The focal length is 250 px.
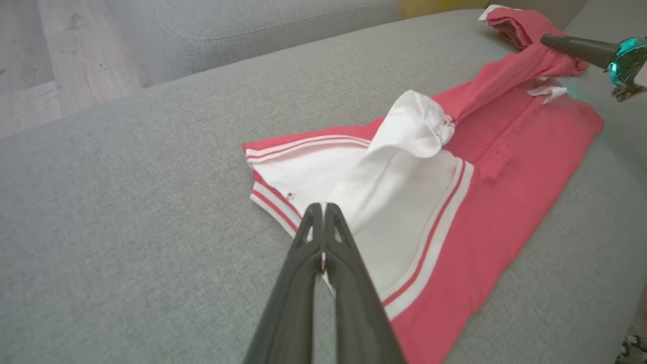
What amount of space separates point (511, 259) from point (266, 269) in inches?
7.55

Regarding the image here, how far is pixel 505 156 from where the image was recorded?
23.3 centimetres

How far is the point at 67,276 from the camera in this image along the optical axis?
0.501 feet

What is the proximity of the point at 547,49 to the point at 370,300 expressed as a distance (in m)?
0.42

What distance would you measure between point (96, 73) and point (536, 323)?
119.0cm

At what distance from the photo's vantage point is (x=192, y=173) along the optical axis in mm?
199

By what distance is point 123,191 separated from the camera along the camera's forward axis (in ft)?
0.61

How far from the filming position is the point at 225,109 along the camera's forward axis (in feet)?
0.80

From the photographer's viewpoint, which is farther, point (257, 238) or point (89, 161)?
point (89, 161)

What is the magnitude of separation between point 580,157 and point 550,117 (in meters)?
0.06

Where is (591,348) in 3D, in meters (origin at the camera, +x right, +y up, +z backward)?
(0.220, -0.128, -0.185)

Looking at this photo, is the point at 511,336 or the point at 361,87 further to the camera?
the point at 361,87

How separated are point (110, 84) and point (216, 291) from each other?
3.099 ft

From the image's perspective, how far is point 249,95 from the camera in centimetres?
25.9

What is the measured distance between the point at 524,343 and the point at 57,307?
31.7 centimetres

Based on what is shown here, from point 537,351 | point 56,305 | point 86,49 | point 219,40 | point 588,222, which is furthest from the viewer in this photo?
point 86,49

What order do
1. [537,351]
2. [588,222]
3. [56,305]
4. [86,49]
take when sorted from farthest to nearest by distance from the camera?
[86,49] > [588,222] > [537,351] > [56,305]

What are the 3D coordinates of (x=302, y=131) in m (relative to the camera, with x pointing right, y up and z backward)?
(-0.020, 0.057, -0.232)

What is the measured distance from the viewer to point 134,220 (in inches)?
6.90

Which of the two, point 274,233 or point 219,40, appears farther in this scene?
point 219,40

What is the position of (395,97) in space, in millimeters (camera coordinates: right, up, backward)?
(79, 105, -271)

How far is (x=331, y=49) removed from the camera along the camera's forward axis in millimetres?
330

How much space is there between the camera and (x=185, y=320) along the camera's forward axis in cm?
14.8
